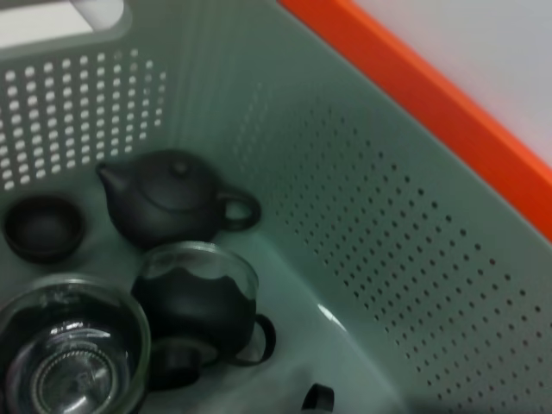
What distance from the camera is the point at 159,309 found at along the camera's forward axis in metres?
0.273

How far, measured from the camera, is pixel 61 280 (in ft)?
0.795

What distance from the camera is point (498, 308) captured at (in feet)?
0.890

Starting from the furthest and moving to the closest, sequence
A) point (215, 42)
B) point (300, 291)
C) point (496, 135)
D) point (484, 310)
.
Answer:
point (300, 291)
point (215, 42)
point (484, 310)
point (496, 135)

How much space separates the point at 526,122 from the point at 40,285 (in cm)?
23.5

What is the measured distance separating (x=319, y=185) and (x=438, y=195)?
8.5 centimetres

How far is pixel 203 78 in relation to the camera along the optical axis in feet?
1.134

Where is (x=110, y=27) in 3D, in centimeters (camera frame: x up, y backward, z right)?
(10.2, -29.5, -9.5)

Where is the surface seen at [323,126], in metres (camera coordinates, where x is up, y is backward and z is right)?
(0.049, -0.308, 0.025)

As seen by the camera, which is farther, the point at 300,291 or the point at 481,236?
the point at 300,291

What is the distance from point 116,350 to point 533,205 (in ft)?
0.692

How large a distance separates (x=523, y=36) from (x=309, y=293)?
220 millimetres

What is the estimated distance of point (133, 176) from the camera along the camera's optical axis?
34.4 cm

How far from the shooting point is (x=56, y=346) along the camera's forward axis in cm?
26.2

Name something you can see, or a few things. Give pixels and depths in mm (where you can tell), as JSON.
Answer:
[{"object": "clear glass bowl", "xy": [70, 354]}, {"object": "black teapot", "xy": [165, 203], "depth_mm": 336}, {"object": "glass-and-black pitcher", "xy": [203, 302]}, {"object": "small dark cup", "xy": [43, 228], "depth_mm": 336}]

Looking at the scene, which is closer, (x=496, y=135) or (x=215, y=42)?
(x=496, y=135)

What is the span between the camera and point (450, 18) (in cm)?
25.4

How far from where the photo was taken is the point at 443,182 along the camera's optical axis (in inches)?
10.43
